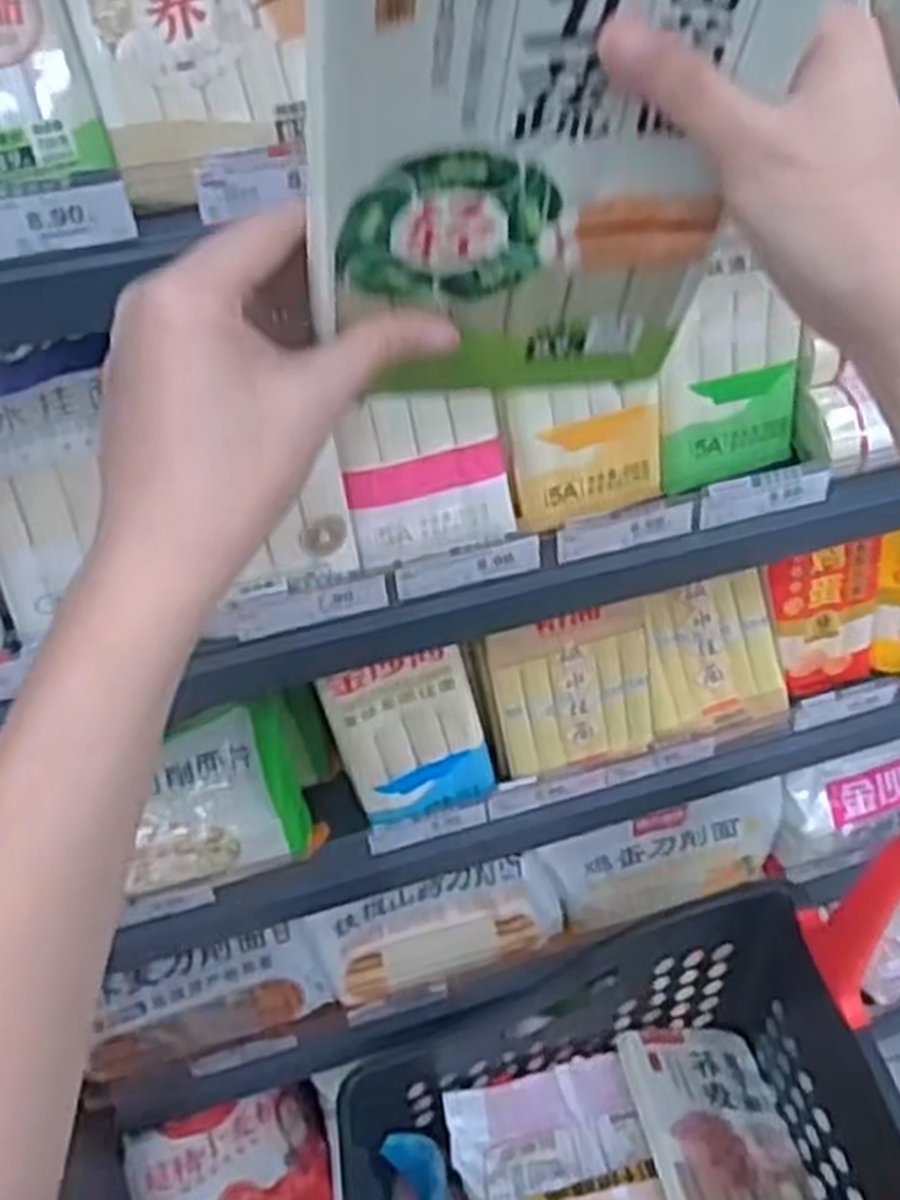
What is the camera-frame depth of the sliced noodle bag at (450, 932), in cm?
115.5
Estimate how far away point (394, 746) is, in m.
0.89
